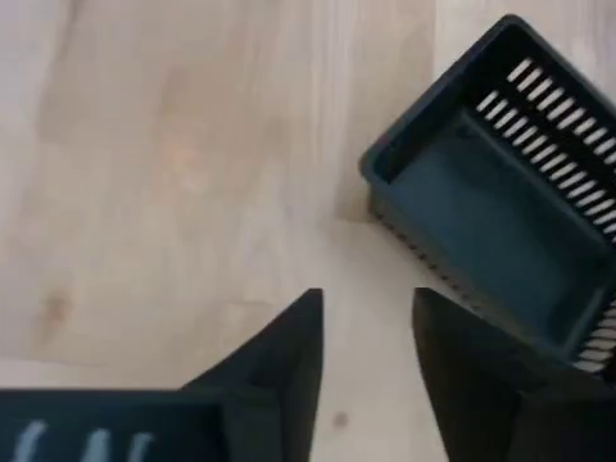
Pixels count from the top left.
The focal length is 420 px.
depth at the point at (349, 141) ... 21.5 cm.
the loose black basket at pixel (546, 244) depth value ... 21.8 cm.
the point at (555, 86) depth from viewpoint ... 18.5 cm.
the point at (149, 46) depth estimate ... 21.0 cm.
